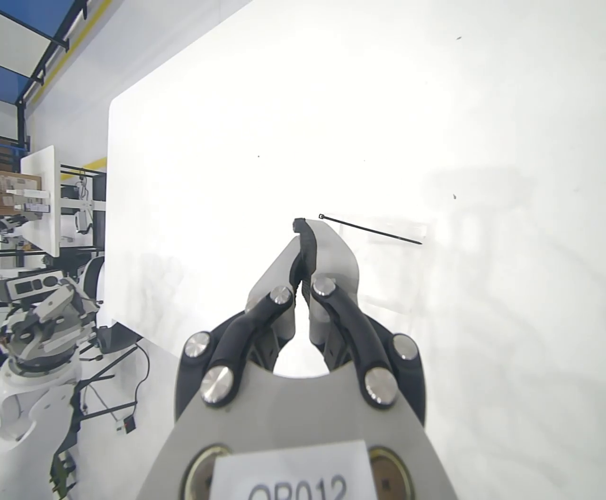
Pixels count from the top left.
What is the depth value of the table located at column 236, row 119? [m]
Roughly 0.328 meters
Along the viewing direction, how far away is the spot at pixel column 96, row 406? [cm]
Roughly 216.1 centimeters
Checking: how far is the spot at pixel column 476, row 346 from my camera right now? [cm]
Roughly 18.0 centimeters
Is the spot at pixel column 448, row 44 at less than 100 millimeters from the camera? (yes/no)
No
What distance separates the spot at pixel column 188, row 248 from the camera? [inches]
Roughly 15.8 inches
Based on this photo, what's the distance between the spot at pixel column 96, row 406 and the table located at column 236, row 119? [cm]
Roughly 344.2 centimeters
